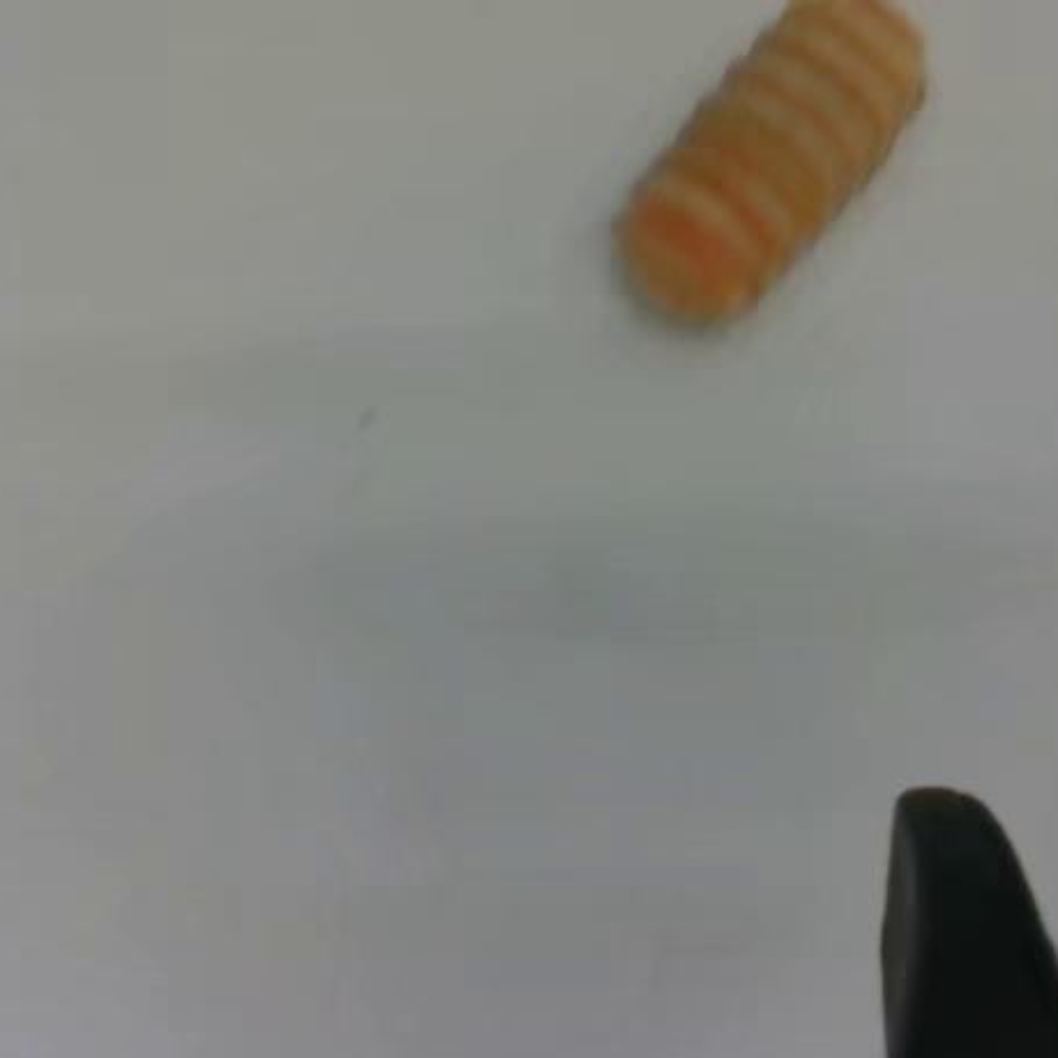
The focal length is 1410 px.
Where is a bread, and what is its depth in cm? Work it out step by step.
Location: (773, 157)
Endpoints: (706, 98), (837, 211)
Size in the image = √((837 - 706)² + (211 - 98)²) = 173 px
True size ≈ 6.2 cm
Depth = focal length · true size / size in the image = 1410 · 6.2 / 173 = 50.5 cm
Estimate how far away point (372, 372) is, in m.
0.500
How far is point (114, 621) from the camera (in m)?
0.464
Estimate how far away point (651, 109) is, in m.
0.546
